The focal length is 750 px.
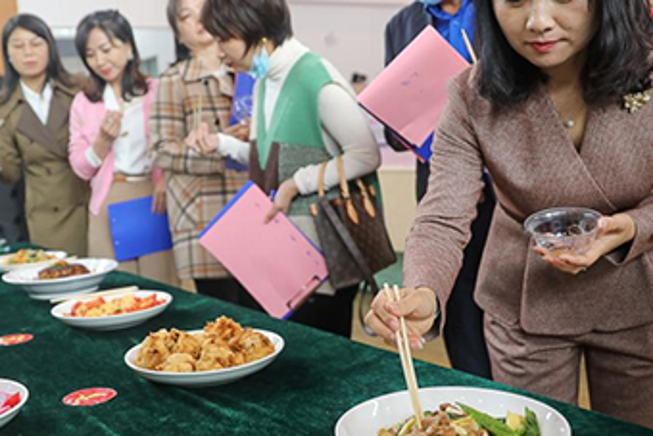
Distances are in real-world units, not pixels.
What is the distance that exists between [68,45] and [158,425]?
33.9 ft

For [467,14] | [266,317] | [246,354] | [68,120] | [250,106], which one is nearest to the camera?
[246,354]

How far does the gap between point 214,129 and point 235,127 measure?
0.51ft

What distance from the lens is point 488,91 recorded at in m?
1.20

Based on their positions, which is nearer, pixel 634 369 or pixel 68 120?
pixel 634 369

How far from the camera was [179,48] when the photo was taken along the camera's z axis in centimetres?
312

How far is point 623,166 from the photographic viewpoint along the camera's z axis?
3.75ft

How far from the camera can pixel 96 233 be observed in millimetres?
2941

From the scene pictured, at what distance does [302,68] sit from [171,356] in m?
1.02

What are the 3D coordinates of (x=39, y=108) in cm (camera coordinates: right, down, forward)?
(-114, -43, 292)

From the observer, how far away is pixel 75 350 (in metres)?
1.35

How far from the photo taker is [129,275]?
6.63 ft

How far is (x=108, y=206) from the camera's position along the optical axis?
265 cm

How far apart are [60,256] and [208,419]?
146 cm

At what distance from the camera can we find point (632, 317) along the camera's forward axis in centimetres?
117

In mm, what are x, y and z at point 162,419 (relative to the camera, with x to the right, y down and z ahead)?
(-224, 275, 994)

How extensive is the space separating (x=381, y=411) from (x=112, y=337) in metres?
0.69

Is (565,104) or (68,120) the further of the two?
(68,120)

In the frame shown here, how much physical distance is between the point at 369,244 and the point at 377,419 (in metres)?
1.00

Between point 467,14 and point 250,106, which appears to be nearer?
point 467,14

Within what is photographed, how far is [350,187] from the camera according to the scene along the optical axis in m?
1.91

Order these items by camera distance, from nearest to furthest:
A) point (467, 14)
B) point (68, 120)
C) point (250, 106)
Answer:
1. point (467, 14)
2. point (250, 106)
3. point (68, 120)

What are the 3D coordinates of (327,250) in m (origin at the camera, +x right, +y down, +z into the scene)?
(0.00, 0.08, 1.87)
